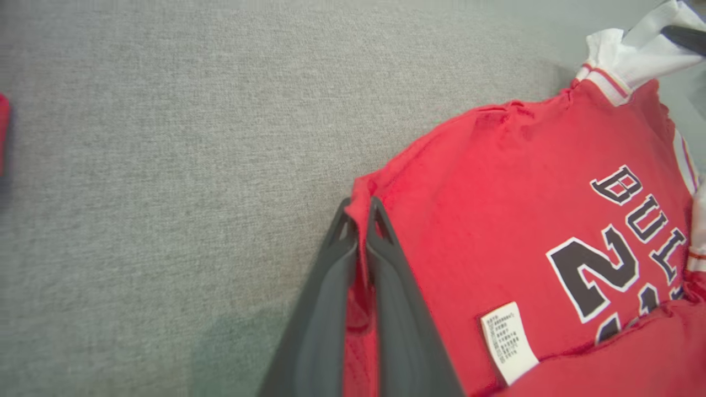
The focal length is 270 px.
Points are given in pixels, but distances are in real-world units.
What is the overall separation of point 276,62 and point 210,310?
138 mm

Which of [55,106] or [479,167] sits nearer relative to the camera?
[55,106]

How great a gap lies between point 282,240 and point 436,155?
0.327ft

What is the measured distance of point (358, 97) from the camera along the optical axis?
6.66 inches

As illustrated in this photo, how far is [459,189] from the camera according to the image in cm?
16.7

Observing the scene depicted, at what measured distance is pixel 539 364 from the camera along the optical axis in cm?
13.5

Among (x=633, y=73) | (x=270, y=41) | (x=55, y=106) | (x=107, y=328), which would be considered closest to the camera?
(x=107, y=328)

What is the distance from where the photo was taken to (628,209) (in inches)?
7.91

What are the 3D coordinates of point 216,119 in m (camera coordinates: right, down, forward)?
(-0.069, -0.036, 0.137)

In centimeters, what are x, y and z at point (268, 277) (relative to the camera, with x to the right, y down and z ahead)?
(-3.6, 3.7, 11.5)

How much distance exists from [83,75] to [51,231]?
0.265 feet

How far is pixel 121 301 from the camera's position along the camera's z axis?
0.098 m

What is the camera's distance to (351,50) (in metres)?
0.185

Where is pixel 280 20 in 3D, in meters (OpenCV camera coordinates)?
(-0.048, -0.116, 0.179)

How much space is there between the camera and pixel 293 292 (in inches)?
4.54

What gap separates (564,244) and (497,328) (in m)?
0.081

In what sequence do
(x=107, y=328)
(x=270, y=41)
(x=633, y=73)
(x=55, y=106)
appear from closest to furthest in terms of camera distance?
1. (x=107, y=328)
2. (x=55, y=106)
3. (x=270, y=41)
4. (x=633, y=73)

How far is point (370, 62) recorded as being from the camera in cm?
18.5

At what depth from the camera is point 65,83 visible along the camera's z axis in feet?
0.405

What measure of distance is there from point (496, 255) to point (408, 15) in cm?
20.5

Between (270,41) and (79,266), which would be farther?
(270,41)

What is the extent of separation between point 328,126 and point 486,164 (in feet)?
0.355

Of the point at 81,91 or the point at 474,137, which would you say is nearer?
the point at 81,91
